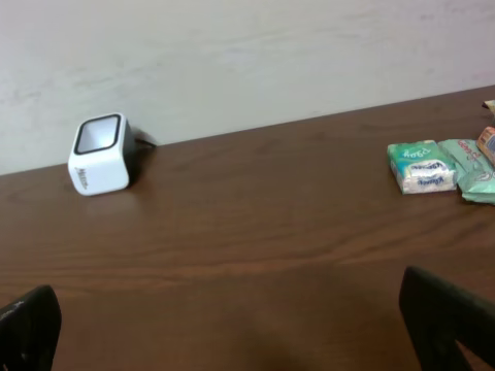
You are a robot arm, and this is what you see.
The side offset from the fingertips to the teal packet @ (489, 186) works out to 26.0cm to the right.
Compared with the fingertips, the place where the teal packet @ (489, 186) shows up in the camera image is higher.
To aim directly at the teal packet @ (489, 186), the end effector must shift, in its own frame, down.
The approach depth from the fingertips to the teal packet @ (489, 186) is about 22.1cm.
